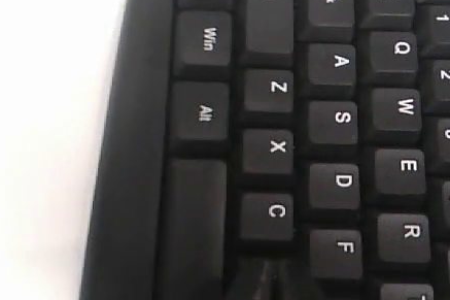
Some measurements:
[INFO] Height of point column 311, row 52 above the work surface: 1.5 centimeters
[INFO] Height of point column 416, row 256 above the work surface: 1.5 centimeters
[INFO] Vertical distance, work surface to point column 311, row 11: 1.6 centimeters
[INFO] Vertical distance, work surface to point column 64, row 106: 0.0 centimeters
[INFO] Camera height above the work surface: 15.2 centimeters
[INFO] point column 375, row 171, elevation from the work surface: 1.5 centimeters
